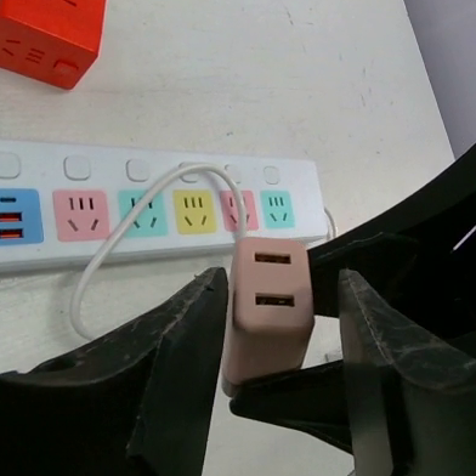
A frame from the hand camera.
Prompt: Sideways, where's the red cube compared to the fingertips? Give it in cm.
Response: left by 15.2 centimetres

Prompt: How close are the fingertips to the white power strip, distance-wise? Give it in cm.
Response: 20.3 centimetres

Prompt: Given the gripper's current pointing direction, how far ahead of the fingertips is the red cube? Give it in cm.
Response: 19.8 centimetres

